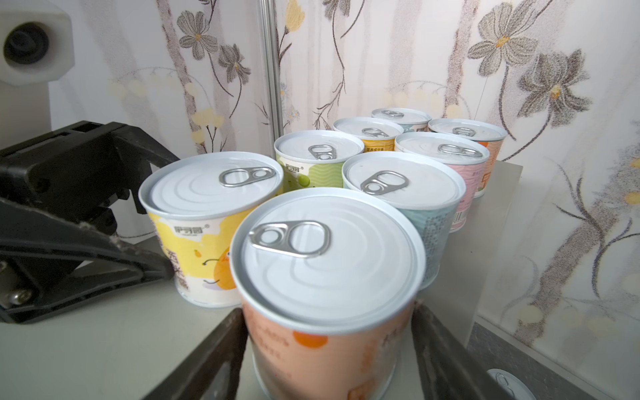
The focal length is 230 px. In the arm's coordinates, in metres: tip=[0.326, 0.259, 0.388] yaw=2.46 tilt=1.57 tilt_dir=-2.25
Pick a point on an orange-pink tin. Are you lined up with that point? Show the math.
Orange-pink tin: at (327, 250)
Spot straight below the gripper: (326, 321)
Offset right in the picture ≈ 0.001 m
Offset up in the picture ≈ 0.008 m
Picture right, in the arm's axes = (cos(yaw), sin(yaw)) = (cos(2.46), sin(2.46)) = (-0.777, 0.630)
Picture up, in the arm's axes = (-sin(yaw), cos(yaw)) = (-0.630, -0.777)
Move = offset right × picture right + offset up × picture up = 0.001 × (-0.777, 0.630) + 0.008 × (-0.630, -0.777) = (-0.006, -0.006) m
New position = tip + move = (0.326, 0.259) + (-0.006, -0.006) = (0.320, 0.253) m
Distance to move = √((-0.006)² + (-0.006)²) = 0.008 m
Lined up (within 0.02 m)? 0.008 < 0.02, so yes
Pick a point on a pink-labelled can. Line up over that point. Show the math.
Pink-labelled can: at (456, 152)
Spot straight below the gripper: (326, 321)
Offset right in the picture ≈ 0.107 m
Offset up in the picture ≈ 0.119 m
Picture right, in the arm's axes = (cos(yaw), sin(yaw)) = (cos(2.46), sin(2.46)) = (-0.777, 0.630)
Picture up, in the arm's axes = (-sin(yaw), cos(yaw)) = (-0.630, -0.777)
Move = offset right × picture right + offset up × picture up = 0.107 × (-0.777, 0.630) + 0.119 × (-0.630, -0.777) = (-0.158, -0.025) m
New position = tip + move = (0.326, 0.259) + (-0.158, -0.025) = (0.168, 0.234) m
Distance to move = √((-0.158)² + (-0.025)²) = 0.160 m
Lined up to begin with (within 0.02 m)? 0.160 ≥ 0.02, so no
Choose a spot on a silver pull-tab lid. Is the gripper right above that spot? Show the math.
Silver pull-tab lid: at (281, 246)
Spot straight below the gripper: (326, 321)
Offset right in the picture ≈ -0.018 m
Offset up in the picture ≈ 0.010 m
Picture right, in the arm's axes = (cos(yaw), sin(yaw)) = (cos(2.46), sin(2.46)) = (-0.777, 0.630)
Picture up, in the arm's axes = (-sin(yaw), cos(yaw)) = (-0.630, -0.777)
Move = offset right × picture right + offset up × picture up = -0.018 × (-0.777, 0.630) + 0.010 × (-0.630, -0.777) = (0.008, -0.019) m
New position = tip + move = (0.326, 0.259) + (0.008, -0.019) = (0.334, 0.240) m
Distance to move = √(0.008² + (-0.019)²) = 0.021 m
Lined up (within 0.02 m)? 0.021 ≥ 0.02, so no
